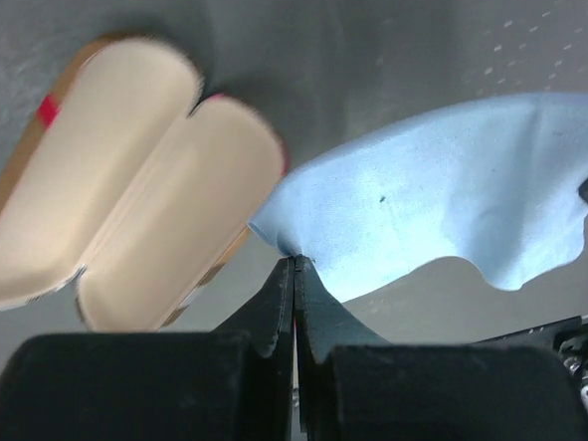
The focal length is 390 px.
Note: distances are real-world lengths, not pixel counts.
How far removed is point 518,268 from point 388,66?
0.393 ft

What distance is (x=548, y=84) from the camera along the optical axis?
0.223 meters

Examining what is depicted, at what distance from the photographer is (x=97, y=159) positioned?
0.628 ft

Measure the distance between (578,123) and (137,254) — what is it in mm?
215

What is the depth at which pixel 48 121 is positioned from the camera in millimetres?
142

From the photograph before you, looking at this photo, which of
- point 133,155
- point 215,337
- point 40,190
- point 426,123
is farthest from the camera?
point 133,155

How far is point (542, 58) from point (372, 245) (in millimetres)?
162

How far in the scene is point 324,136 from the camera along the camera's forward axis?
0.710 feet

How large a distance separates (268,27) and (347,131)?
0.069 m

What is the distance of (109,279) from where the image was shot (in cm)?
23.0

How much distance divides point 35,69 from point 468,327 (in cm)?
34.7

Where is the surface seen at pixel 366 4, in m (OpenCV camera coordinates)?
(0.035, -0.104, 0.184)

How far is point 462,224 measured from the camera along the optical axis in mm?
144

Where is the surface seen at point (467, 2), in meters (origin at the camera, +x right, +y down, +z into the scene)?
(0.087, -0.109, 0.192)

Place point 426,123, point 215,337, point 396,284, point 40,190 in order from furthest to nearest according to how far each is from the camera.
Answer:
point 396,284, point 40,190, point 426,123, point 215,337

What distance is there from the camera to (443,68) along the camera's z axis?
20.8 cm

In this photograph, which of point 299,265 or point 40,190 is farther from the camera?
point 40,190

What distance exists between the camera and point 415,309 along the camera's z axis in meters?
0.306

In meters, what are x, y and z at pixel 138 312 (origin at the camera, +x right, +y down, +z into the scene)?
(-0.089, 0.053, 0.223)

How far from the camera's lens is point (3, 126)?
18.5cm

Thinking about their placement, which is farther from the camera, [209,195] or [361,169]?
[209,195]

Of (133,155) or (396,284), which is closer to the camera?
(133,155)

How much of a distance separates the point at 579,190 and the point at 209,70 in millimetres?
160
